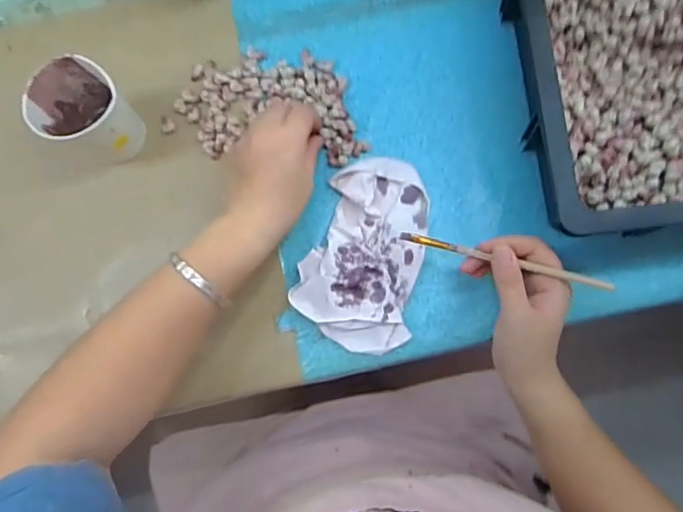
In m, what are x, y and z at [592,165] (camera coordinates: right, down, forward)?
(0.192, -0.069, 0.395)

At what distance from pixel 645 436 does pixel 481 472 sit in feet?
3.60

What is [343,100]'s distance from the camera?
0.49 metres

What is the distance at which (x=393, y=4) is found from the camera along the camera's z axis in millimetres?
512

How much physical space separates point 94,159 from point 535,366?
429mm

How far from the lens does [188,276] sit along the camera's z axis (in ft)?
1.31

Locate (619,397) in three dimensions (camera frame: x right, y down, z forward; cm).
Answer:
(75.0, 38.3, 138.6)

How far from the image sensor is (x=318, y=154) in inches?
19.17

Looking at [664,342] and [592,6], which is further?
[664,342]

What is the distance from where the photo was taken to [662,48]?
45.1 centimetres

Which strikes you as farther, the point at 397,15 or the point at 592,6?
the point at 397,15

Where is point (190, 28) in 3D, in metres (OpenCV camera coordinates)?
(-0.148, -0.224, 0.526)

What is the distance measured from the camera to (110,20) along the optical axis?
0.54m

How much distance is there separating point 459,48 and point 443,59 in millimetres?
18

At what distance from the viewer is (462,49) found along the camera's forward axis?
0.50 m

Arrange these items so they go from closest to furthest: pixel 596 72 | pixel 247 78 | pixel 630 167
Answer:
pixel 630 167
pixel 596 72
pixel 247 78

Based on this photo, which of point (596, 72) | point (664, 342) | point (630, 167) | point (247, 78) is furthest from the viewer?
point (664, 342)

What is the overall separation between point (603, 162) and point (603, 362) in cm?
116.4

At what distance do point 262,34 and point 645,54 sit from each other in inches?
13.88

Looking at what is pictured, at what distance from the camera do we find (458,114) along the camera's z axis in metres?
0.48

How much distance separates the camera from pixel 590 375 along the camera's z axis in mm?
1411

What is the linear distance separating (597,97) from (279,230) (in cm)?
29.5
